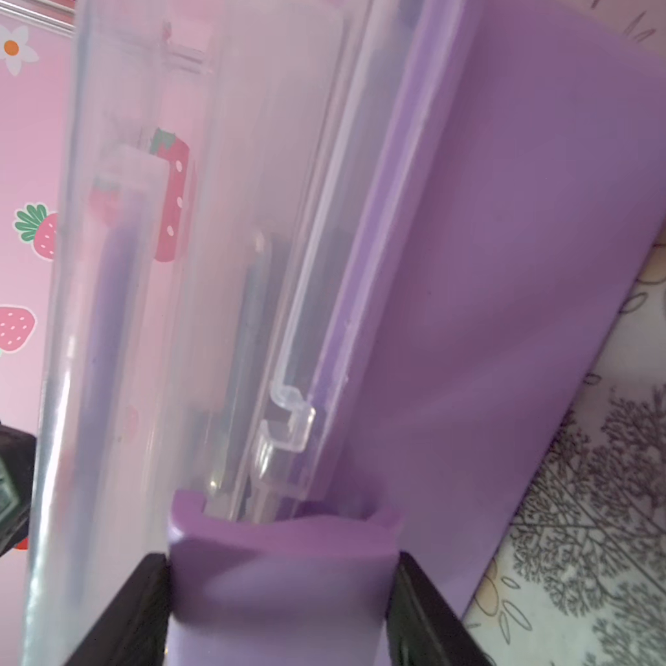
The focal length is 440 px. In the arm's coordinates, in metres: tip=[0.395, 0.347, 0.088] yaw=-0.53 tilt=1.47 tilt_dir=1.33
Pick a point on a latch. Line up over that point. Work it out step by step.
Latch: pixel (280, 558)
Spot straight below the gripper: (543, 611)
Offset right in the picture ~ 0.013 m (measured in the arm's xy plane; from this camera angle, the point appears left of the landing spot)
Offset up in the picture ~ 0.000 m
Picture right, in the arm's axes = (cos(yaw), sin(yaw)) = (cos(-0.53), sin(-0.53)) = (0.863, -0.506)
Picture up, in the arm's axes = (-sin(yaw), cos(yaw)) = (0.506, 0.863)
Move = offset right * picture right + offset up * picture up = 0.013 * (0.863, -0.506) + 0.000 * (0.506, 0.863) = (0.011, -0.007) m
New position = tip + move = (0.395, 0.347) + (0.011, -0.007) = (0.406, 0.340) m
Length of the move = sqrt(0.011**2 + (-0.007)**2) = 0.013 m
Lined up before the move (within 0.02 m)? 0.013 < 0.02, so yes
